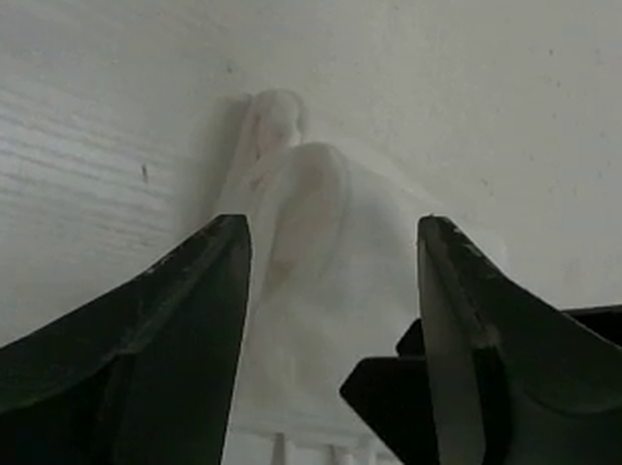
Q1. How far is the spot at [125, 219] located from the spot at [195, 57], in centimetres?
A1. roughly 6.0 cm

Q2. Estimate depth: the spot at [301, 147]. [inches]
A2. Approximately 10.1 in.

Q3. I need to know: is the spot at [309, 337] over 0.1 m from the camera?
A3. Yes

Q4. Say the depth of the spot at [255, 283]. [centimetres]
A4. 25.4 cm, roughly.

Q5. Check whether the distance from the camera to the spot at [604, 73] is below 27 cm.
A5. No

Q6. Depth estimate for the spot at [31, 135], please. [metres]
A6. About 0.210 m from the camera.

